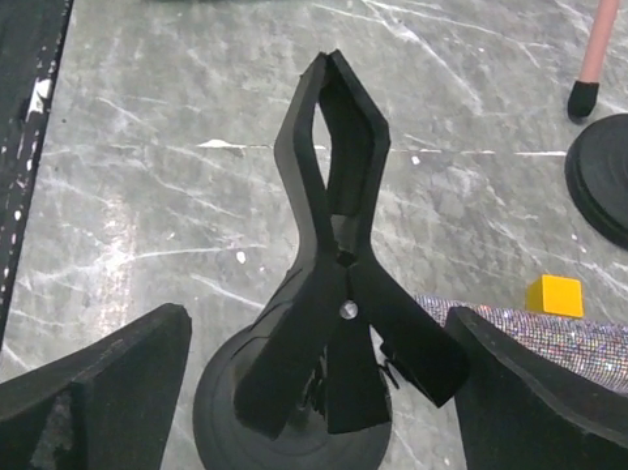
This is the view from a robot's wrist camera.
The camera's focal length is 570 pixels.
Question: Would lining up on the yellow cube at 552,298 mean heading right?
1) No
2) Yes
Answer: 2

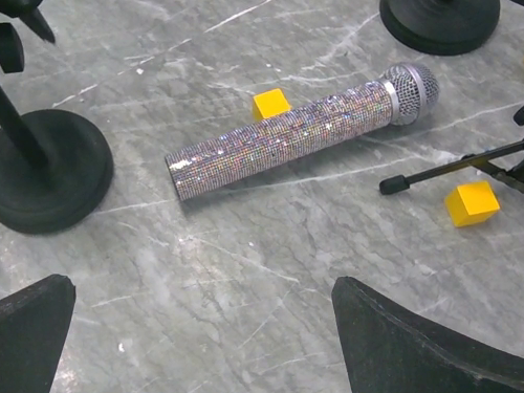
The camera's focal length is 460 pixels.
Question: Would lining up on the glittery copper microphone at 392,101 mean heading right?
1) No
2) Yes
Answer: 2

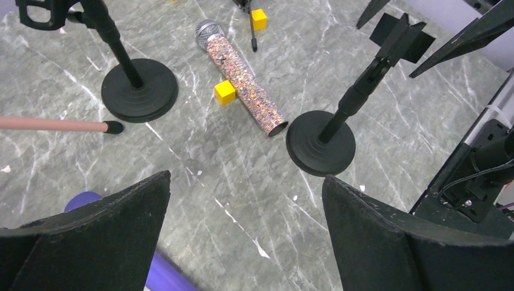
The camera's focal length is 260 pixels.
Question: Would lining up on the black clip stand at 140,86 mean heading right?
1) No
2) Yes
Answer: 1

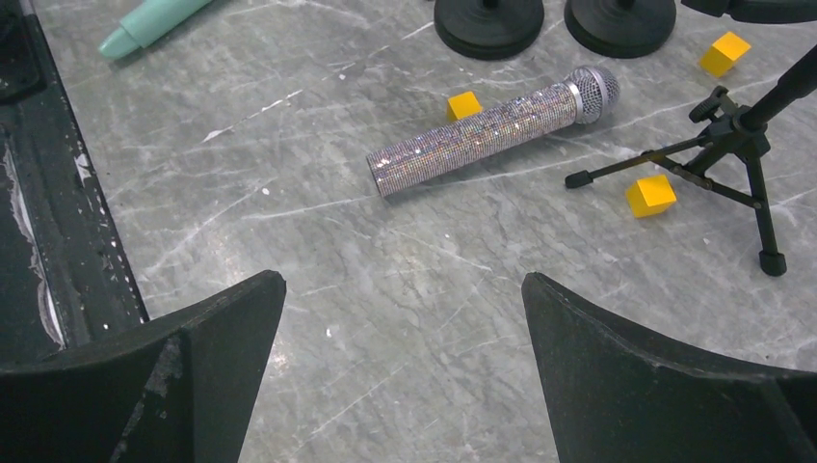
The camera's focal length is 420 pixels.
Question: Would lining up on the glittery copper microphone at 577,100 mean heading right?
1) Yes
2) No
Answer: 1

